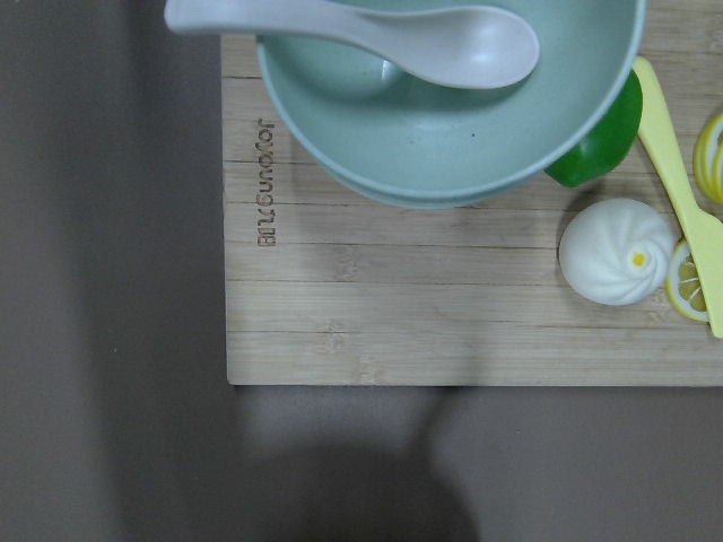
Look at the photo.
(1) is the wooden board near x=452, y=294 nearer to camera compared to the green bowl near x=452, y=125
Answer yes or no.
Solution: No
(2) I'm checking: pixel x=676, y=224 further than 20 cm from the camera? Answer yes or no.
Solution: Yes
